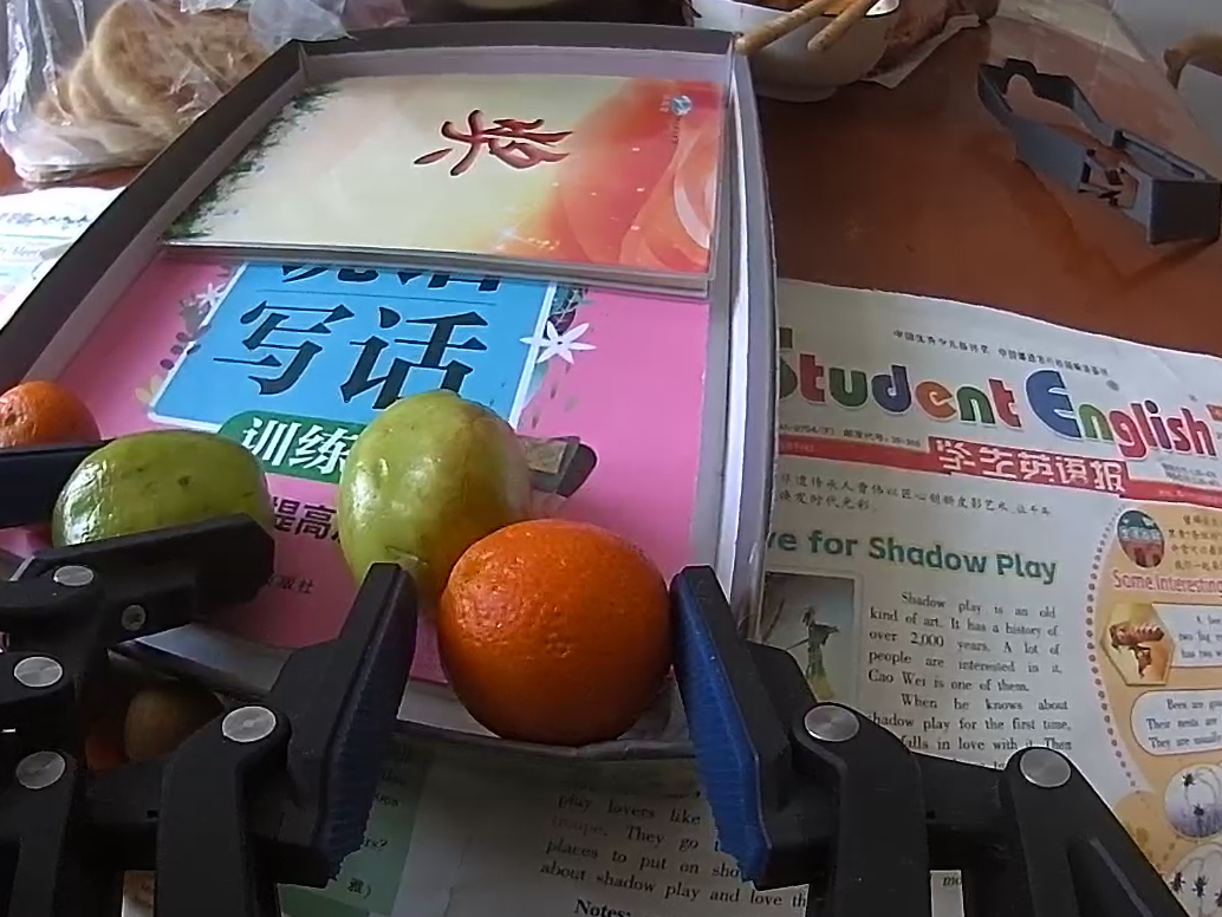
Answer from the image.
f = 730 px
Q: Were the photo printed and hung upside down on a wall, which of the orange at x=552, y=613 or the green fruit at x=434, y=475 would be seen nearer the floor?
(A) the orange
(B) the green fruit
A: B
Q: If a horizontal line swept up the image from its bottom edge, which would it touch first, the green fruit at x=434, y=475 or the orange at x=552, y=613?
(A) the green fruit
(B) the orange
A: B
